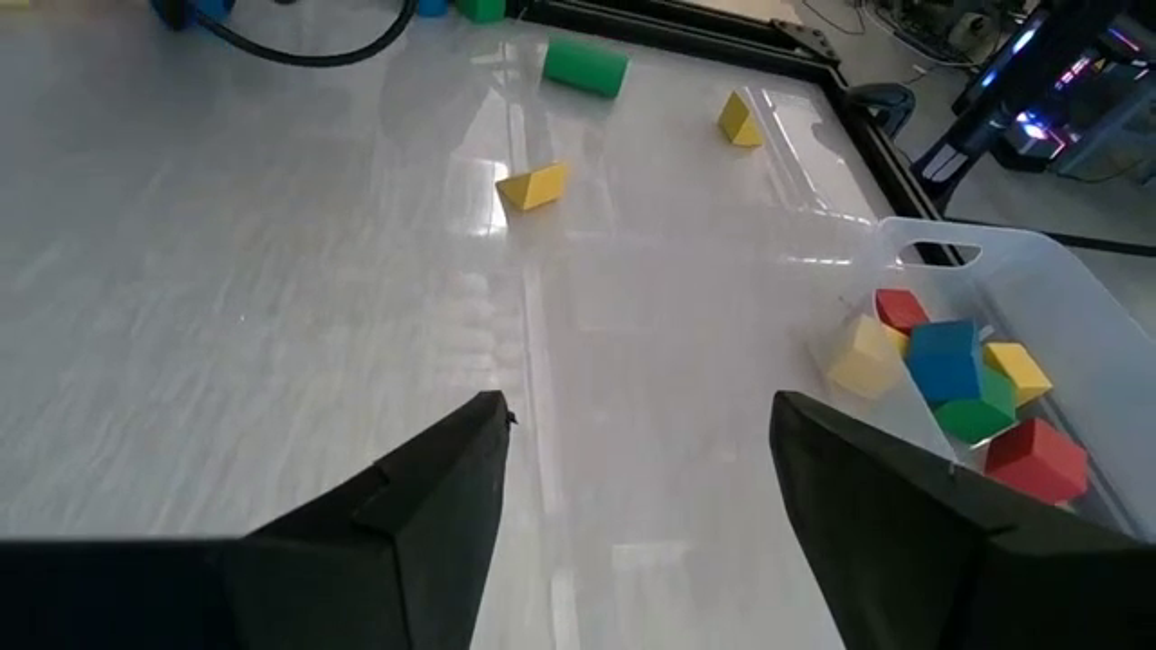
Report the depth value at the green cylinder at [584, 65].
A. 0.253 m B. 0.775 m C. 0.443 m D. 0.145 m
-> C
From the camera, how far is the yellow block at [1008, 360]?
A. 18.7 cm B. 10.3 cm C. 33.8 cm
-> C
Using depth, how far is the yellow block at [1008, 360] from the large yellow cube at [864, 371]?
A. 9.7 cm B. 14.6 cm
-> A
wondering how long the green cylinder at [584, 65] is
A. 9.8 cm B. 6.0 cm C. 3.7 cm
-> B
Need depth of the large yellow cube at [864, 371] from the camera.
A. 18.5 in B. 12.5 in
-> B
